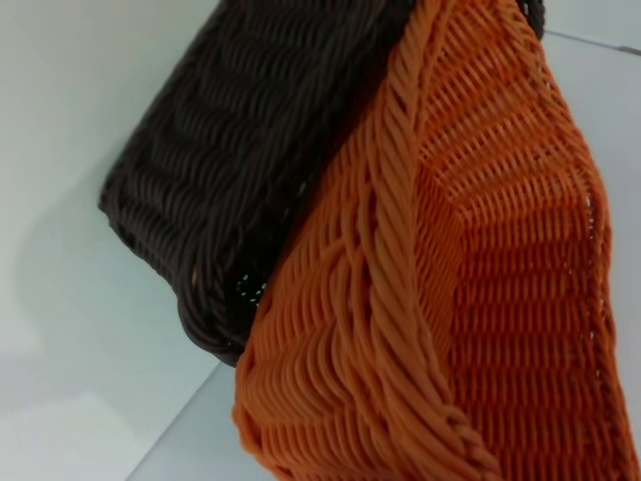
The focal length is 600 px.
how far apart pixel (296,109) and pixel (86,341)
(in cm) Tell me briefly.
Approximately 18.2 centimetres.
Could you tell me how far apart pixel (112,388) and the brown basket at (251,131) really are in cm? Tell me briefly.
19.4 centimetres
Which is nearer to us in this shot, pixel (207,159) or pixel (206,363)? Answer in a sentence.
Pixel (207,159) sits closer.
